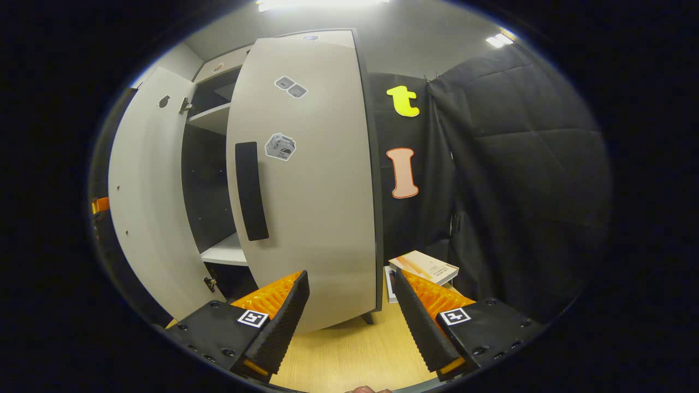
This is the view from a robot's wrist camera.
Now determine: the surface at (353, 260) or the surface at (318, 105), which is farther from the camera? The surface at (353, 260) is farther.
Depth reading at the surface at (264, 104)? Around 8.8 inches.
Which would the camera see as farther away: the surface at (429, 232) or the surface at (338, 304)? The surface at (429, 232) is more distant.
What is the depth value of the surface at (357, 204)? I'd estimate 12.1 inches.
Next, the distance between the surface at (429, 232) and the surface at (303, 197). About 34.7 inches.
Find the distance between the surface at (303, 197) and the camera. Close to 10.8 inches.
